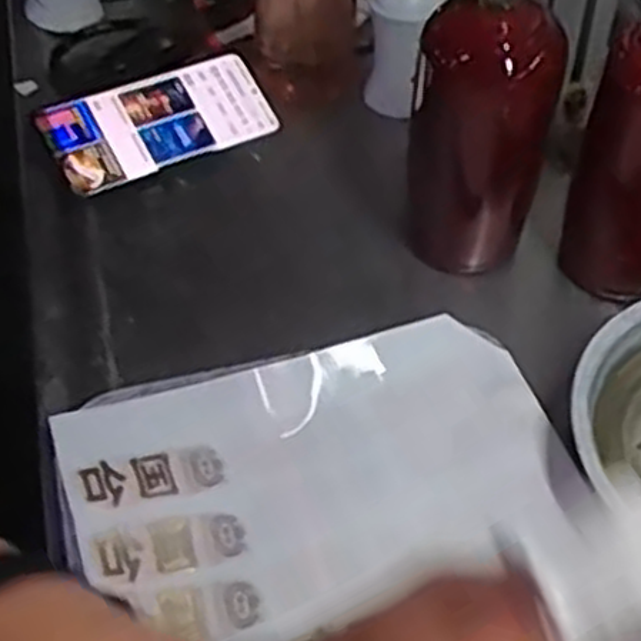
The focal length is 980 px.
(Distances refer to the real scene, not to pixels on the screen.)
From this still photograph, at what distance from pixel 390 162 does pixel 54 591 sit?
1.604 ft

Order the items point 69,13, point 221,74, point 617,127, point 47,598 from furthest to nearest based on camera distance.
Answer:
point 69,13 → point 221,74 → point 617,127 → point 47,598

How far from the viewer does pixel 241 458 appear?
1.729 ft

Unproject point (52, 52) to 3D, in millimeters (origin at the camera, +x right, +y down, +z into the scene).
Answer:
(-205, -206, 757)

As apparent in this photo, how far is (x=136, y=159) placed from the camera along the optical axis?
66.5cm

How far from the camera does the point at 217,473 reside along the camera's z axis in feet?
1.708

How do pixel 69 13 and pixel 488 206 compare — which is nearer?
pixel 488 206

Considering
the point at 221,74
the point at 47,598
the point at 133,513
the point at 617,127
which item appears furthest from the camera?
the point at 221,74

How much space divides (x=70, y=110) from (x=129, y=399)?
233mm

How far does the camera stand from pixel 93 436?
0.513 m

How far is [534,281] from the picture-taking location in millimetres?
636

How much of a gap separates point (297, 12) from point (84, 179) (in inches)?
8.37

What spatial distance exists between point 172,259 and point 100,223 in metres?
0.052

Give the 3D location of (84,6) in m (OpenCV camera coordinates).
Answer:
(-0.189, -0.252, 0.792)

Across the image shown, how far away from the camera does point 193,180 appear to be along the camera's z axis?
2.243 ft

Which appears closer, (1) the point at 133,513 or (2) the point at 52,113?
(1) the point at 133,513

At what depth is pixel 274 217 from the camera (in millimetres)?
670

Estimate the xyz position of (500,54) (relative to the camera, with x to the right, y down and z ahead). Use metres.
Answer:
(0.098, -0.145, 0.527)

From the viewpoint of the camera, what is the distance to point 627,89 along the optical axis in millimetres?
529

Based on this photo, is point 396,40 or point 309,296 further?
point 396,40

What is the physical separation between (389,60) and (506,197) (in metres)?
0.182

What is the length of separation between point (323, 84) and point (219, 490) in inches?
14.72

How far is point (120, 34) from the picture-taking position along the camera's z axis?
2.536 ft
